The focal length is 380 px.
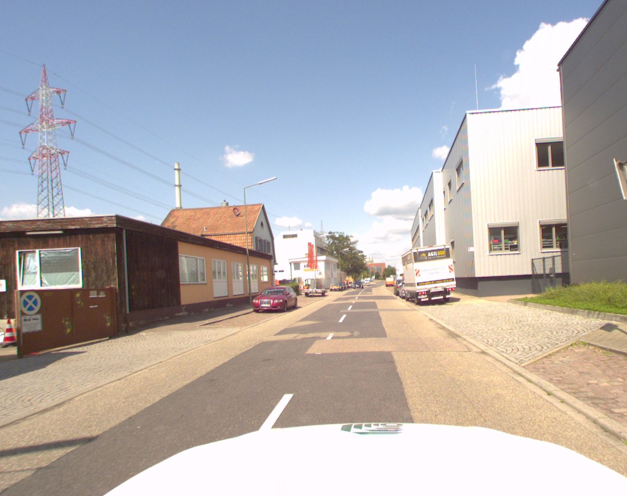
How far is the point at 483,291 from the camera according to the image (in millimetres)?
21555

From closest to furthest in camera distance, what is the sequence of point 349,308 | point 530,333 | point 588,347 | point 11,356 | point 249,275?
point 588,347 → point 530,333 → point 11,356 → point 349,308 → point 249,275

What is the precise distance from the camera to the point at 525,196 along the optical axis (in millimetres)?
21351

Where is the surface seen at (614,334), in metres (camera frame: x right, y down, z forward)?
(6.36, 1.78, 7.12)

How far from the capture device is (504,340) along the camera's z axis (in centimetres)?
815

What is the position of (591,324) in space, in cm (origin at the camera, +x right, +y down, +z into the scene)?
(700, 188, 857)

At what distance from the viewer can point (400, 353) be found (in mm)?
7477

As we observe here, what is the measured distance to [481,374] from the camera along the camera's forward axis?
5684 millimetres

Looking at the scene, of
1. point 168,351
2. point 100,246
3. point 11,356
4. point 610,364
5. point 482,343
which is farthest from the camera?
point 100,246

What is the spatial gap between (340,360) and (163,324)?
37.8 feet

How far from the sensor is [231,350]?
939 cm

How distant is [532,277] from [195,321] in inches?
728

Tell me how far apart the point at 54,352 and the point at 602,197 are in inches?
740

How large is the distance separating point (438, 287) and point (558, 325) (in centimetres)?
1128

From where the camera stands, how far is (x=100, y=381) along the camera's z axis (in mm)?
7297

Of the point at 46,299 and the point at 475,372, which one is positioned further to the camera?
the point at 46,299

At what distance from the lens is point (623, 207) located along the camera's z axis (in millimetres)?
12080

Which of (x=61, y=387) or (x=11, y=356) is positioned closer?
(x=61, y=387)

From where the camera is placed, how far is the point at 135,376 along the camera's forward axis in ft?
24.6

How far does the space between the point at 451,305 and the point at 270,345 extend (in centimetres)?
1187

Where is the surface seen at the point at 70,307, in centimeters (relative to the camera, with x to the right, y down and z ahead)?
(-706, 180, 1235)

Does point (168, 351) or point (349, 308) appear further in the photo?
point (349, 308)

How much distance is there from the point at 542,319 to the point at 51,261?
16504 millimetres
